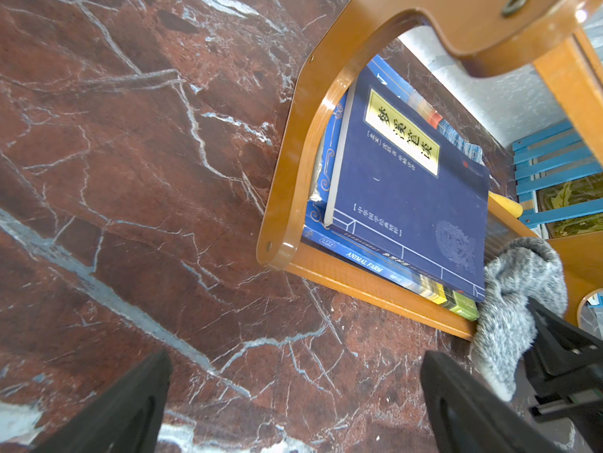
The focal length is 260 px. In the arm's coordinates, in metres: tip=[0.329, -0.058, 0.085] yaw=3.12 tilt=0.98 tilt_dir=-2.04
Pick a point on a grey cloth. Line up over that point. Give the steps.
Grey cloth: at (525, 272)
Spot straight below the gripper: (225, 351)
Error right in the picture ≈ 0.299 m
Error up in the picture ≈ 0.060 m
Picture right, in the arm's axes = (cos(yaw), sin(yaw)) = (cos(3.12), sin(3.12)) = (-1.000, 0.022)
Picture up, in the arm's axes = (-sin(yaw), cos(yaw)) = (-0.022, -1.000)
Move = error right × picture right + error up × picture up = 0.299 × (-1.000, 0.022) + 0.060 × (-0.022, -1.000) = (-0.300, -0.053) m
Goal = tip + move = (0.329, -0.058) + (-0.300, -0.053) = (0.029, -0.111) m
Distance to move = √((-0.300)² + (-0.053)²) = 0.305 m
Lined up before moving (within 0.02 m)? 0.305 ≥ 0.02, so no
